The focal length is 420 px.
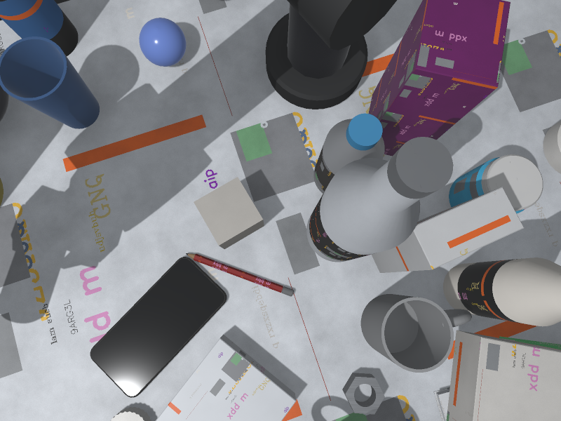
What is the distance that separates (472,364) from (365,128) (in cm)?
25.0

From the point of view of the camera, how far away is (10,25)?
47.4 centimetres

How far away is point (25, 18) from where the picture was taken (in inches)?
18.20

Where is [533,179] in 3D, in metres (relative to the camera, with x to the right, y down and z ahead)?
(0.261, -0.032, 0.429)

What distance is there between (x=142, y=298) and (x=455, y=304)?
0.37 m

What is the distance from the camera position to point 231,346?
46.4 cm

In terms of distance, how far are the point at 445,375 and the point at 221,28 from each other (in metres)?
0.52

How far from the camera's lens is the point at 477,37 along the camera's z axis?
0.33 metres

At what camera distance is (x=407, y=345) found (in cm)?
48.8

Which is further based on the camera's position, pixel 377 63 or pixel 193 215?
pixel 377 63

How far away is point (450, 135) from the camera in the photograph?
53.6cm

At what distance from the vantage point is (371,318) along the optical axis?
1.473 ft

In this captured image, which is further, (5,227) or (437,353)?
(5,227)

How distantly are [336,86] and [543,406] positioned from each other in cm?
39.5

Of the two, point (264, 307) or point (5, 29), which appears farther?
point (5, 29)

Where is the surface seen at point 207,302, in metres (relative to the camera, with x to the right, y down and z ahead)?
(-0.085, 0.108, 0.488)

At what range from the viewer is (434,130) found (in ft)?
1.41
